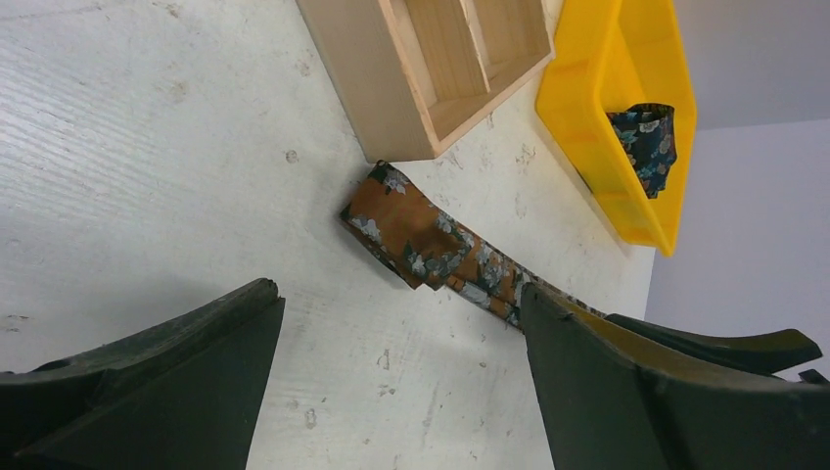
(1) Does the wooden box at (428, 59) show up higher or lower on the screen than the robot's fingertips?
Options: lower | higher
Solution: higher
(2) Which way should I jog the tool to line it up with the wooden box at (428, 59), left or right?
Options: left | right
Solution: right
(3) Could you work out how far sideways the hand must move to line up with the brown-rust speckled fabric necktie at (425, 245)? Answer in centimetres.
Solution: Right 1.1 centimetres
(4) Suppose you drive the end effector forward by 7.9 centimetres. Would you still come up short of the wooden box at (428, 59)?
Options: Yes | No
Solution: Yes
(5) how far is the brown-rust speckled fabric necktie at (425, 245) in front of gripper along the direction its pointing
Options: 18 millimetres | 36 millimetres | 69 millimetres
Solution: 69 millimetres
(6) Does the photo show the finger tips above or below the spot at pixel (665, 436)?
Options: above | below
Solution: above
